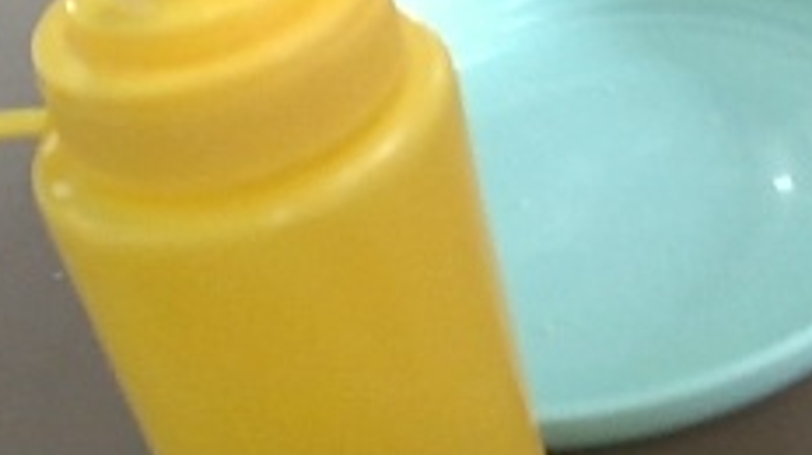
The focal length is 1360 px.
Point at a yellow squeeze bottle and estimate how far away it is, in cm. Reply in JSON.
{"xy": [253, 180], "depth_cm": 12.8}
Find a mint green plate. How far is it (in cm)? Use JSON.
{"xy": [736, 124], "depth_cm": 34.9}
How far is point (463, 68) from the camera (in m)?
0.395
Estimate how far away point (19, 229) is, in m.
0.393
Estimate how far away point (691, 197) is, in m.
0.329
